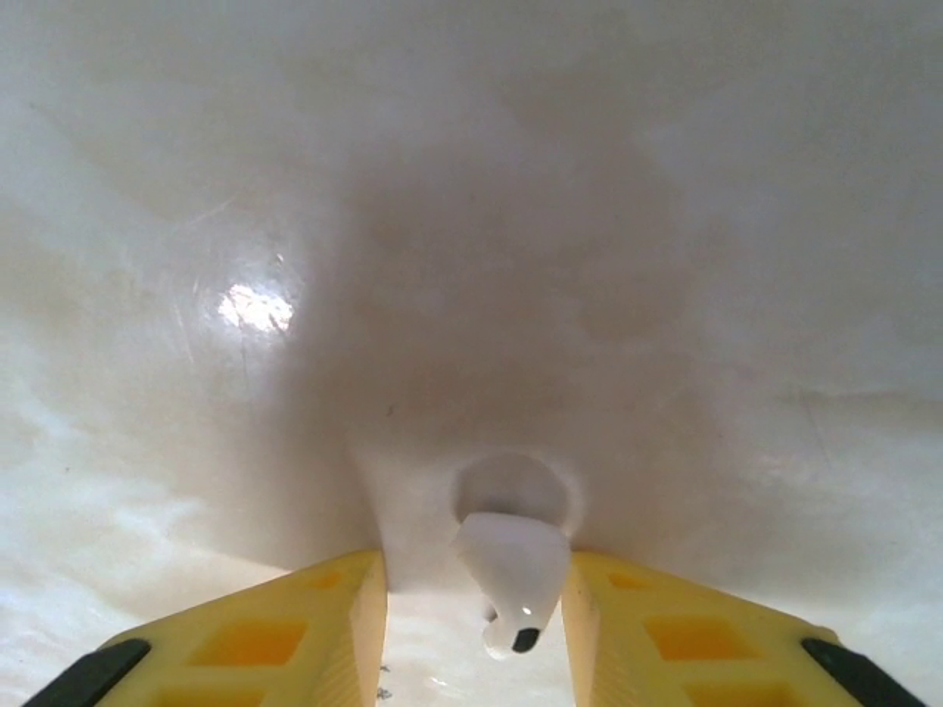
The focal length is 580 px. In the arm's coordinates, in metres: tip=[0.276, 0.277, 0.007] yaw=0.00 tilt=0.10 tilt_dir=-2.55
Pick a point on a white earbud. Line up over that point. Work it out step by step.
White earbud: at (516, 556)
Where the gripper would land: (475, 578)
Offset right in the picture ≈ 0.007 m
Offset up in the picture ≈ 0.014 m
Picture right, in the arm's axes = (cos(yaw), sin(yaw)) = (cos(0.00), sin(0.00)) = (1.000, 0.000)
Picture up, in the arm's axes = (-sin(yaw), cos(yaw)) = (0.000, 1.000)
Move = offset right × picture right + offset up × picture up = 0.007 × (1.000, 0.000) + 0.014 × (0.000, 1.000) = (0.007, 0.014) m
Target = tip + move = (0.276, 0.277) + (0.007, 0.014) = (0.283, 0.291) m
Distance to move = √(0.007² + 0.014²) = 0.016 m
Lined up before moving (within 0.02 m)? 0.016 < 0.02, so yes
